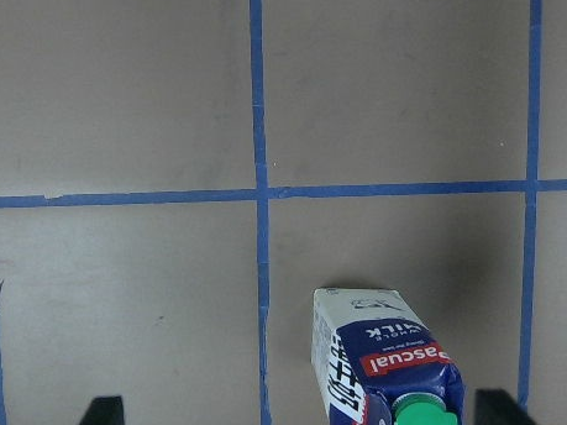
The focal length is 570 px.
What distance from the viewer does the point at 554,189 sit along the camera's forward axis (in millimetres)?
519

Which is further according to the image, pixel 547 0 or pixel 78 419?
pixel 78 419

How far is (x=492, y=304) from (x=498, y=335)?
30 mm

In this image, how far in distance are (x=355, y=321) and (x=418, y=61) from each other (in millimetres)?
230

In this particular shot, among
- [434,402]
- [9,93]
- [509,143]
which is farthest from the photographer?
[509,143]

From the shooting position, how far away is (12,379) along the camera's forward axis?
1.694ft

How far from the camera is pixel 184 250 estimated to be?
0.507 meters

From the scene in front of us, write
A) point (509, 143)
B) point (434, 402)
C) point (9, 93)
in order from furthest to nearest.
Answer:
point (509, 143) → point (9, 93) → point (434, 402)

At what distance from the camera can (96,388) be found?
1.713ft

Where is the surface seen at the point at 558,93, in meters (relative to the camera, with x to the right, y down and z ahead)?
(0.237, -0.103, 0.505)

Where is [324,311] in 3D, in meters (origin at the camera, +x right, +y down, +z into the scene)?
(0.033, 0.081, 0.471)

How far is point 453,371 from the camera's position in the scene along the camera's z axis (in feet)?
1.157

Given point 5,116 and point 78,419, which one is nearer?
point 5,116

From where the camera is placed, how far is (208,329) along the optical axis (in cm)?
52.0

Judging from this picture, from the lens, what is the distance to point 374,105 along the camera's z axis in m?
0.497

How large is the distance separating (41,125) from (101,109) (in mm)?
54

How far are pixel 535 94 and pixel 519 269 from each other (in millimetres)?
155

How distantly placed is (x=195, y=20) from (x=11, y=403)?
0.383 m

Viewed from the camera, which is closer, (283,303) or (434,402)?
(434,402)

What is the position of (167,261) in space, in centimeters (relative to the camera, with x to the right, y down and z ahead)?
(-10.3, 4.3, 50.8)

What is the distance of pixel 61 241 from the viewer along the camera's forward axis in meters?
0.499

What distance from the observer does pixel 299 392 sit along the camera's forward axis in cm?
53.4

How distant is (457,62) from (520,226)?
15.6cm
